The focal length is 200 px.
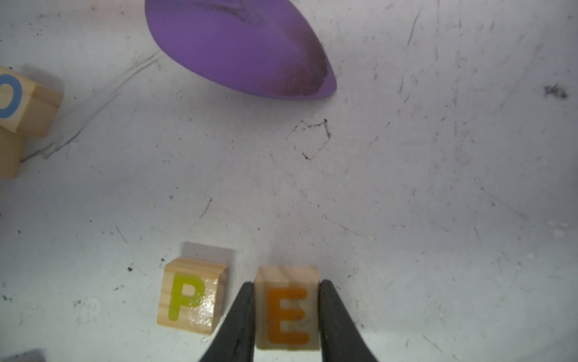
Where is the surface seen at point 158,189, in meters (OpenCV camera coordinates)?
(-0.078, 0.007, 0.124)

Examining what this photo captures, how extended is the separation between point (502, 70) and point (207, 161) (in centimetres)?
17.6

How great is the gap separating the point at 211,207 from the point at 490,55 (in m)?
0.180

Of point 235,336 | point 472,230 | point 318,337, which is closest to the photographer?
point 235,336

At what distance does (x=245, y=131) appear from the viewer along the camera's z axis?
122mm

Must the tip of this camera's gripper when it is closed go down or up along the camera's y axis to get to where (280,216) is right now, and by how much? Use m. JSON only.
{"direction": "up", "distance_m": 0.029}

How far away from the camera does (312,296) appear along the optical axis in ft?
0.291

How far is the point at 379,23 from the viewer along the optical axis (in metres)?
0.120

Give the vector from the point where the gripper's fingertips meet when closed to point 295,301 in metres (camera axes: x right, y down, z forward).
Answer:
(0.004, -0.001, -0.007)

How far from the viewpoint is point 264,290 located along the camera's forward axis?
0.290 ft

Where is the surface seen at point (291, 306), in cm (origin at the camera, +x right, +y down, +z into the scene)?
(0.3, 5.2, 8.8)

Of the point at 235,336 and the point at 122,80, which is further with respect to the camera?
the point at 122,80

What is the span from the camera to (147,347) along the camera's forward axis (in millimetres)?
120

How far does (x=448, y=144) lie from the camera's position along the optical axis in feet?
0.375

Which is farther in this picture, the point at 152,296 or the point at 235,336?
the point at 152,296

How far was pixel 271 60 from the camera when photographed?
0.346 ft

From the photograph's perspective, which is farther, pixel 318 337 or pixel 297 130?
pixel 297 130

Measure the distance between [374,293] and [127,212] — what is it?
0.153 m

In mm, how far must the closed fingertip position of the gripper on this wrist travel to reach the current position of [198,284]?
47

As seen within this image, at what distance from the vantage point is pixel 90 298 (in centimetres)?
12.4

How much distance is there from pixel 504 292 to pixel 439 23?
0.472ft

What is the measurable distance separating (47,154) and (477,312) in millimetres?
271

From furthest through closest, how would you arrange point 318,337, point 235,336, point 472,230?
point 472,230, point 318,337, point 235,336

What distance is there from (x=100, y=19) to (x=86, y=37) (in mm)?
14

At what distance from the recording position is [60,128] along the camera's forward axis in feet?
0.428

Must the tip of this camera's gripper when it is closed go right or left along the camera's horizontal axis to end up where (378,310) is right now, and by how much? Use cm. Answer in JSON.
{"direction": "right", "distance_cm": 5.1}

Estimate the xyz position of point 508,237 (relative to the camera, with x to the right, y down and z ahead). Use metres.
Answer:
(0.122, 0.030, 0.110)
